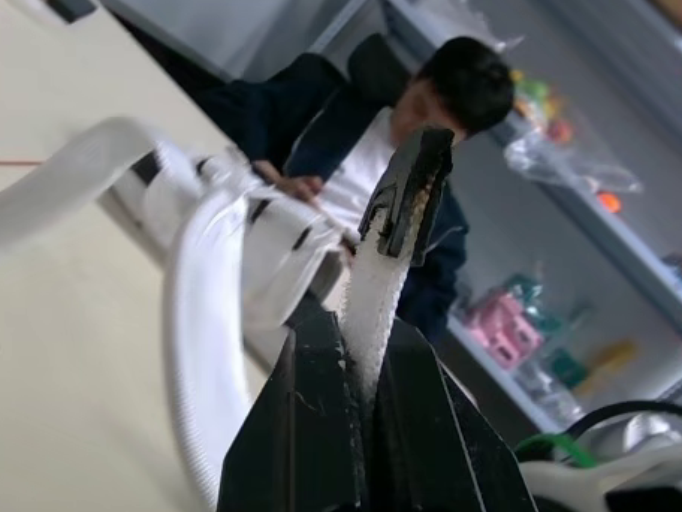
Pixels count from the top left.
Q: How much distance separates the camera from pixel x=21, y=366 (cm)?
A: That's 18.5 centimetres.
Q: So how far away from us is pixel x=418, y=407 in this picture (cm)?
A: Estimated at 6.8 centimetres.
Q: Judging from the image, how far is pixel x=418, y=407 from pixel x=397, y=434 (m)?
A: Around 0.005 metres.
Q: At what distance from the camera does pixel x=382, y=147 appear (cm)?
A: Pixel x=382, y=147 sits about 124.6 centimetres away.
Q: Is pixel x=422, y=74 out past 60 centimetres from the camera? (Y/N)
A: Y
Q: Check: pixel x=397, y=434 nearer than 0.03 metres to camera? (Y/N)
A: N
